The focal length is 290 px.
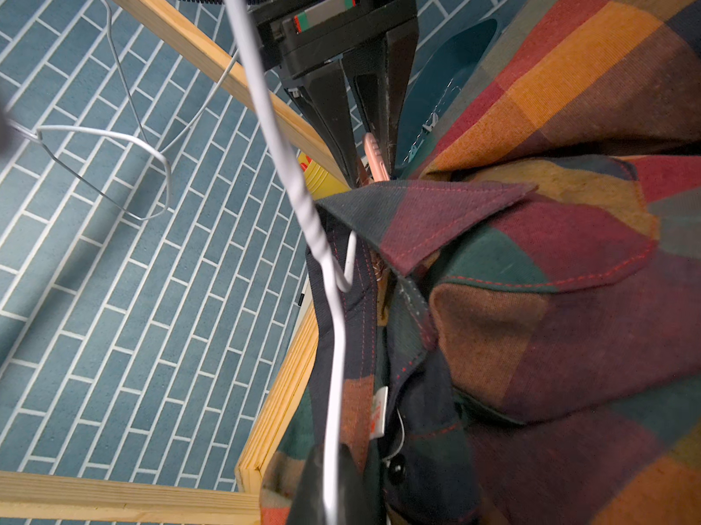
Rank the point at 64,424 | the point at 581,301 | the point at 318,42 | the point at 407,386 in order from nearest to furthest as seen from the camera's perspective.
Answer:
the point at 581,301 < the point at 407,386 < the point at 318,42 < the point at 64,424

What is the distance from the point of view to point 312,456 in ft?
0.234

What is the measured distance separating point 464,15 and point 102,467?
964 mm

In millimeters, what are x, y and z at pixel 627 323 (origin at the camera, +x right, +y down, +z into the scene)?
(68, 14, 78)

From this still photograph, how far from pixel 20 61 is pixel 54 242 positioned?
30.6 centimetres

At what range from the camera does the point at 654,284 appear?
78 millimetres

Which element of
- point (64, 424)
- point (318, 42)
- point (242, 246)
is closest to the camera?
point (318, 42)

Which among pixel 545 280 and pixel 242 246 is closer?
pixel 545 280

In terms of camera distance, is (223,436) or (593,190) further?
(223,436)

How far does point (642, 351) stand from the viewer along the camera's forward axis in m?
0.075

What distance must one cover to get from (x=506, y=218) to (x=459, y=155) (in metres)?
0.056

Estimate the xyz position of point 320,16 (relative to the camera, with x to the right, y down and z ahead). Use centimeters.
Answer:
(-1.4, -9.7, 13.0)

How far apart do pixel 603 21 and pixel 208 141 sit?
2.388 feet

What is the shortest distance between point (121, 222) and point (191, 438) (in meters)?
0.431

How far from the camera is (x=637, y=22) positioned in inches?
4.80

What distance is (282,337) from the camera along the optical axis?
0.719 metres

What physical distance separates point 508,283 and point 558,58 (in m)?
0.102

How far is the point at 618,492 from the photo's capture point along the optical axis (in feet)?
0.226

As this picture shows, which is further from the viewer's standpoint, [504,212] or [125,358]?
[125,358]

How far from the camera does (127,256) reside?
0.548 metres

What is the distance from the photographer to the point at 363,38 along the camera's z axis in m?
0.137

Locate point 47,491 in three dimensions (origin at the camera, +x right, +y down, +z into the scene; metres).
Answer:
(-0.354, 0.249, 0.299)

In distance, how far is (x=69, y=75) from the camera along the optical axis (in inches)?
21.27
